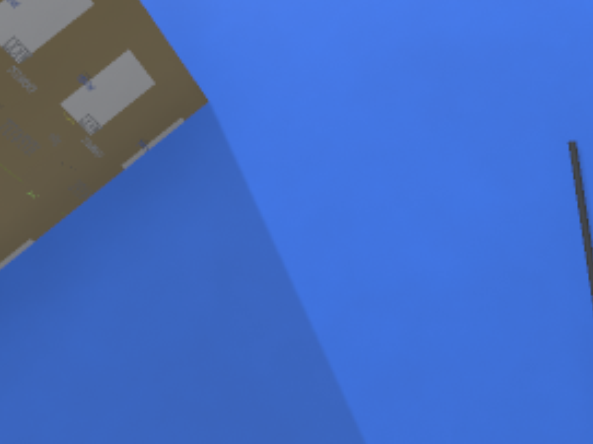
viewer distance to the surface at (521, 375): 21 inches
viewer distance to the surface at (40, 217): 22 inches
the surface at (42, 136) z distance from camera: 20 inches
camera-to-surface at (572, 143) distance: 21 inches
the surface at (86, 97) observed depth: 20 inches
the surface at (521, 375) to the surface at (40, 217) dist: 8 inches
